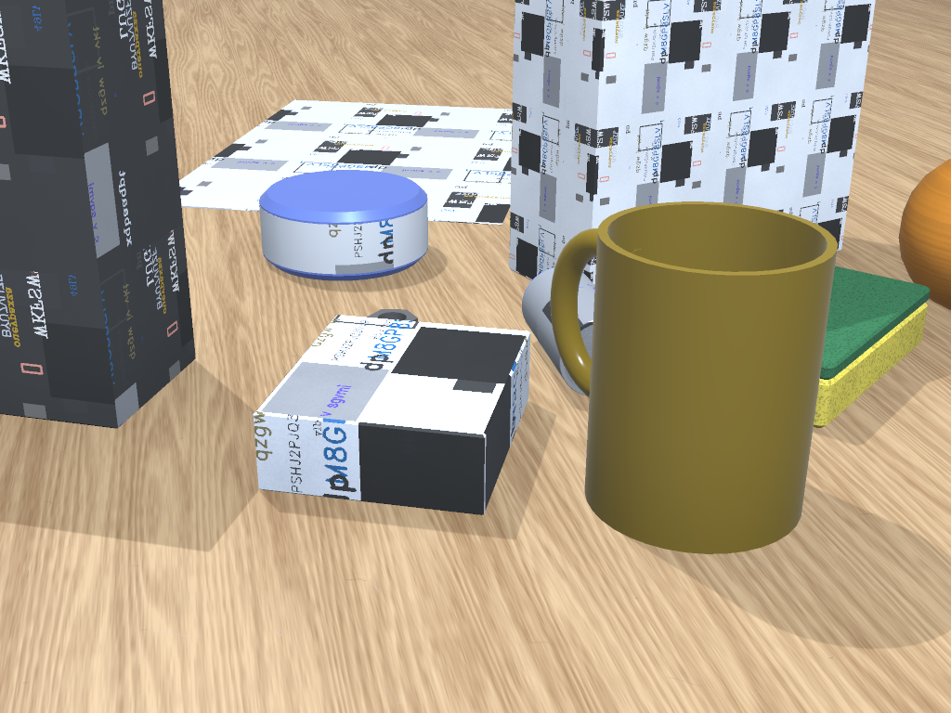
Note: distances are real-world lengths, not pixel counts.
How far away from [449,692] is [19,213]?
230 mm

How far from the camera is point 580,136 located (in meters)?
0.537

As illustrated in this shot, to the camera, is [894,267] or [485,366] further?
[894,267]

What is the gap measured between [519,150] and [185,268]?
17.8 centimetres

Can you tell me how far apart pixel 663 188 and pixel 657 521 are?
226 millimetres

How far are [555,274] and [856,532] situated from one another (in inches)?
5.24

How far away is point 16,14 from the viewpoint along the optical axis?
0.391 metres

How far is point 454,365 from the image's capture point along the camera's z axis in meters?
0.431

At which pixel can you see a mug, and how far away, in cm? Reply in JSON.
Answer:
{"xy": [698, 369], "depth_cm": 35.0}

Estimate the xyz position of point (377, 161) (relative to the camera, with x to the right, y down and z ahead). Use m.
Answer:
(-0.065, -0.129, 0.803)

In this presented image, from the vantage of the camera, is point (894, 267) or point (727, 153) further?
point (894, 267)

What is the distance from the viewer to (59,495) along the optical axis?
40.4 cm

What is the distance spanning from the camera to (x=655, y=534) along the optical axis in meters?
0.376

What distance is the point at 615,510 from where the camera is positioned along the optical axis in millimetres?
384

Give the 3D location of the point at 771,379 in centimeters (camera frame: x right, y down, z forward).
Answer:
(8.6, 0.7, 35.3)

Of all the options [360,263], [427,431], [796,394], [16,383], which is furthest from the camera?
[360,263]

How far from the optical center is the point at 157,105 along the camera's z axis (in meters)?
0.451

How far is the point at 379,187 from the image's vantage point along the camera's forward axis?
2.034 feet
